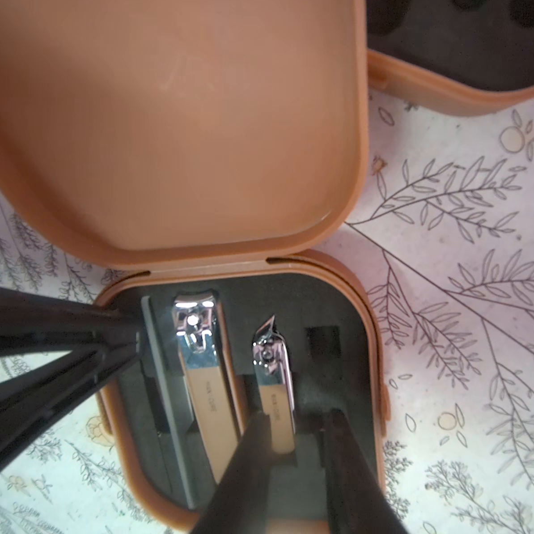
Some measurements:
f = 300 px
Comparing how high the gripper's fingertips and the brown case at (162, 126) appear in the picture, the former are lower.
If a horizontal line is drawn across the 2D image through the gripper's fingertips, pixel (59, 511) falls below it.
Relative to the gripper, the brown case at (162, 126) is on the left.
